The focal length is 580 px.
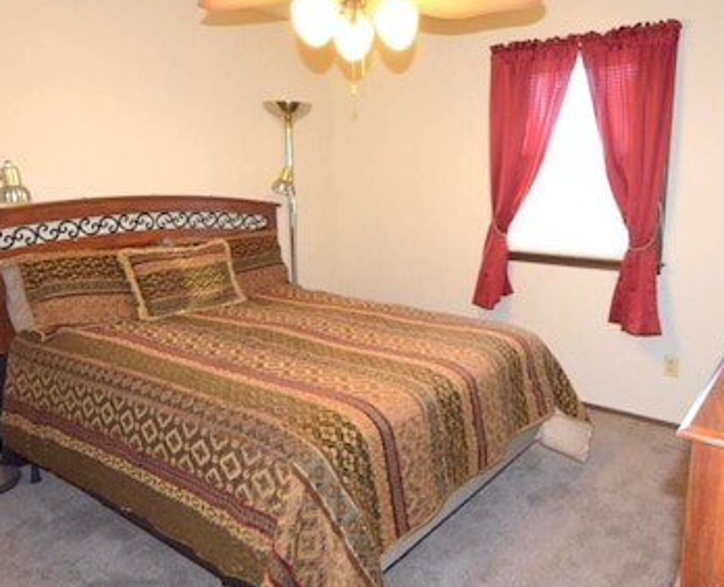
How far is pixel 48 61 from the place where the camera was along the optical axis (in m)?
2.94

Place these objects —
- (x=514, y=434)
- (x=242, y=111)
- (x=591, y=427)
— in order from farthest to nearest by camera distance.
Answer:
(x=242, y=111)
(x=591, y=427)
(x=514, y=434)

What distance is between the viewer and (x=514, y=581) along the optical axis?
204cm

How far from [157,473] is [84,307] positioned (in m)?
1.19

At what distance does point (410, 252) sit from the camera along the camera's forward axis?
13.3ft

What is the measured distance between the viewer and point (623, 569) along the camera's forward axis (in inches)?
81.2

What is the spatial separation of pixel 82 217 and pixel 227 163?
3.18 feet

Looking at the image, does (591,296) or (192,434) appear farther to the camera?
(591,296)

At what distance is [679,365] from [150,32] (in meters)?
3.42

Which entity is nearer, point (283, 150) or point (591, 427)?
point (591, 427)

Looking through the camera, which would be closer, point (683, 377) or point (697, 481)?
point (697, 481)

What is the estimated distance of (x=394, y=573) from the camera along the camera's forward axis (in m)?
2.13

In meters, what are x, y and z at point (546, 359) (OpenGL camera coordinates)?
(0.84, -0.29, -2.57)

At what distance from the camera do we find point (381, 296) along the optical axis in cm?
430

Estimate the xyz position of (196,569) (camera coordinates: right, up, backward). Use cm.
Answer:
(-57, -97, -220)

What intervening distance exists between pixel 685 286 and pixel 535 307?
860mm

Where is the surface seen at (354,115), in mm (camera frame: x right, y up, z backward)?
(-33, 1294, -4151)

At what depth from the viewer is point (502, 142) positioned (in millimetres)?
3334

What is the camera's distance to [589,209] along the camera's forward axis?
323cm

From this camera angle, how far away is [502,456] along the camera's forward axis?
7.64 feet

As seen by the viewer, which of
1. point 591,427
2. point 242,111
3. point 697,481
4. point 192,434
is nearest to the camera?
point 697,481

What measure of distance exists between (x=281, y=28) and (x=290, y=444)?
317cm

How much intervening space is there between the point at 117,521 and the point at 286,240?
6.99ft
